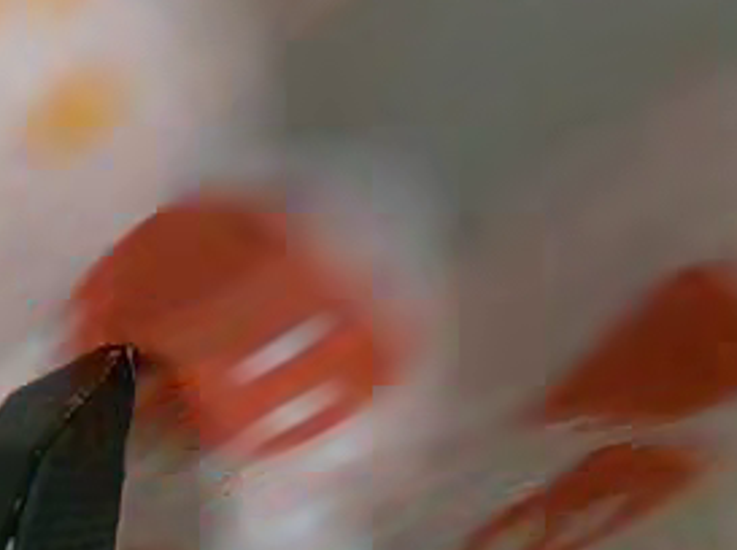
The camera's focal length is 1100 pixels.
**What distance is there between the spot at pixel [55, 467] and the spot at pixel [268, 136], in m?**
About 0.033 m, straight-line.

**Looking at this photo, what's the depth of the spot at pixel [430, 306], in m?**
Looks like 0.105 m.

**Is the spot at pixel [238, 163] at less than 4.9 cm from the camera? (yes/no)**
No.

